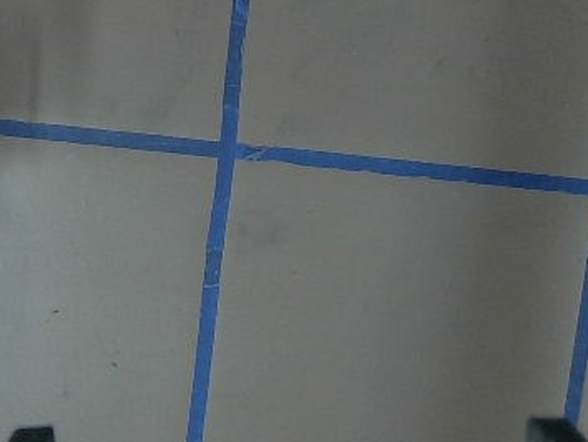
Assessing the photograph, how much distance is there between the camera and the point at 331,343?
19.19 inches

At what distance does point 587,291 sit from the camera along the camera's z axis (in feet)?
1.638

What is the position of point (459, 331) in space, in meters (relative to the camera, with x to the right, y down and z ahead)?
(0.102, 0.068, 0.495)

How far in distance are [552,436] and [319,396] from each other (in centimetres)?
35.8

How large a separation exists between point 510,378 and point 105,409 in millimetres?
253

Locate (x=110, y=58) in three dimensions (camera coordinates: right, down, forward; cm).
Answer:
(-10.9, -9.6, 44.7)

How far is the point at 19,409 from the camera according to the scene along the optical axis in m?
0.476

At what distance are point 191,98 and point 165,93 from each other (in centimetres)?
1.6

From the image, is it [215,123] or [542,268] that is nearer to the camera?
[215,123]

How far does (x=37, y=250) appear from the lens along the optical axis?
1.511ft

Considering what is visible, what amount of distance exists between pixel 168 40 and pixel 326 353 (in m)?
0.214

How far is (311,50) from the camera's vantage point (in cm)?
45.8

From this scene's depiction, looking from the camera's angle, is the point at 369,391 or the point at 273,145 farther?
the point at 369,391

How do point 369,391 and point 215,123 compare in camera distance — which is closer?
point 215,123

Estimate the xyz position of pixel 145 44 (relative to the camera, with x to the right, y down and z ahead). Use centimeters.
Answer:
(-8.8, -10.5, 44.8)

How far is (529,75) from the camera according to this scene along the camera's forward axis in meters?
0.474

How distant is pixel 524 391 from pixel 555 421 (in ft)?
1.231

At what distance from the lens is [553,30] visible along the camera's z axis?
472 mm

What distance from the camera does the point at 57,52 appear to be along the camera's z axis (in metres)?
0.443

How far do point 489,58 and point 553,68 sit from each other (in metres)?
0.040

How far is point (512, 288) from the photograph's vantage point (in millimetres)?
494
